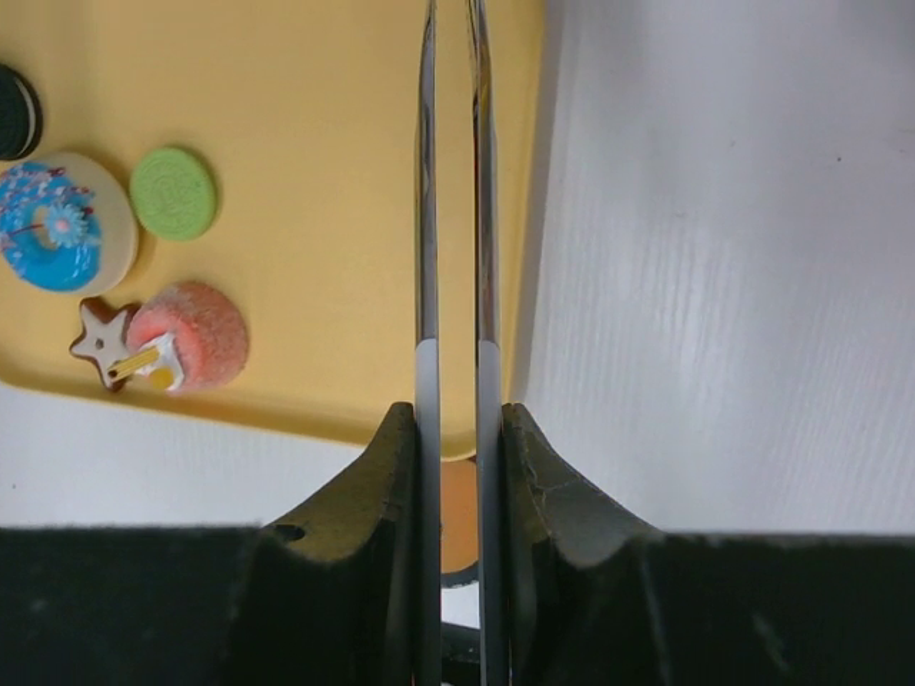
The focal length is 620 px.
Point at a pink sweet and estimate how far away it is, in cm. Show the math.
Location: (189, 310)
Endpoints: (152, 301), (237, 373)
Apparent size = sqrt((237 - 152)^2 + (373 - 301)^2) = 111 px
Actual size ≈ 5.2 cm
Distance from the camera = focal length * actual size / apparent size = 620 * 5.2 / 111 = 29.0 cm
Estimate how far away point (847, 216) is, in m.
0.242
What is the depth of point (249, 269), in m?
0.303
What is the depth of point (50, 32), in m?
0.294
